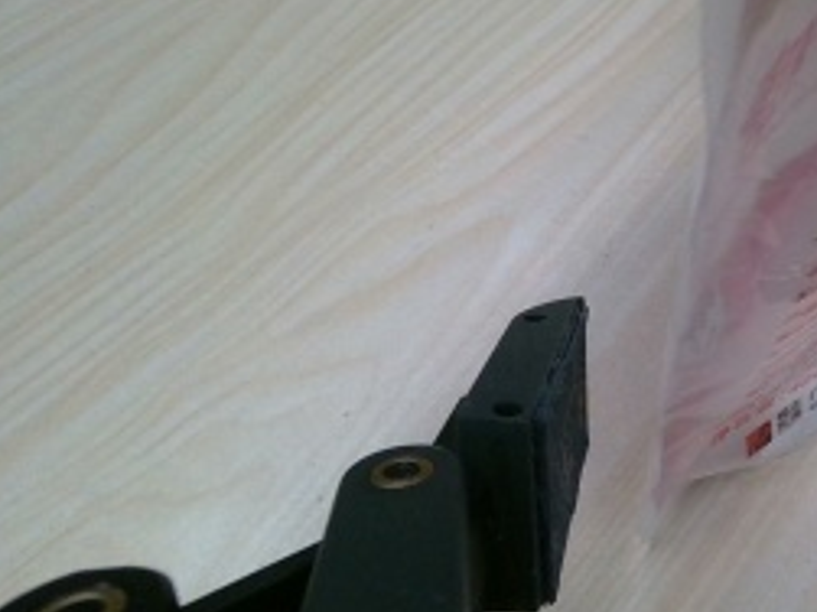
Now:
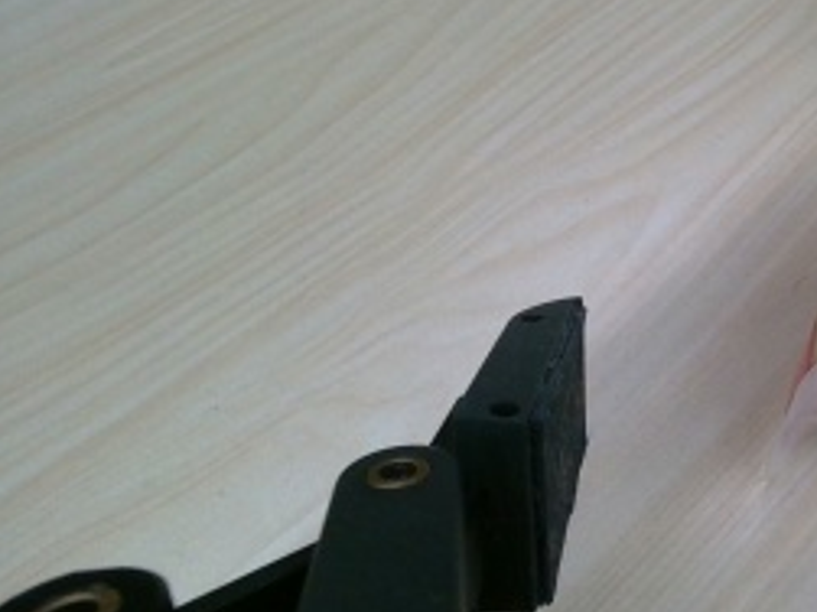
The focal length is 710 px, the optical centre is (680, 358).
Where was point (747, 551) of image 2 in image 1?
out of view
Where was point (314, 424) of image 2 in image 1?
[110, 533]
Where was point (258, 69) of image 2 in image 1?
[28, 100]
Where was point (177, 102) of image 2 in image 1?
out of view
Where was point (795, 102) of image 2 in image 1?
[667, 92]
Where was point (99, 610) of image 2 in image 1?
on the gripper
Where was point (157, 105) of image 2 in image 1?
out of view
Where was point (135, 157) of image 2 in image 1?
out of view
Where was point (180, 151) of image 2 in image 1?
out of view
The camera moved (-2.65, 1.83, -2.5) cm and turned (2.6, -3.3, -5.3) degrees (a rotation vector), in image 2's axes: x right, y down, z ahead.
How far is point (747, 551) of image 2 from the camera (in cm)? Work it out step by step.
In image 1: out of view, so can't triangulate
Depth by eye ≈ 19.0 cm
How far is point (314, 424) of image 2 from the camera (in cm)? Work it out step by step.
In image 1: (110, 533)
Lens distortion: small
With the camera's turn undone = (110, 533) rotated by (-2.6, 3.3, 5.3) degrees = (155, 509)
Parallax in x = 155 − 314 = -159 px
Pixels from centre = 155 − 680 = -525 px
Depth = (focal length × move right − pixels from centre × move ahead) / parallax = (710 × (-2.65) − (-525) × (-2.5)) / (-159) = (-1881.5 − 1312.5) / (-159) = -3194 / (-159) = 20.1 cm
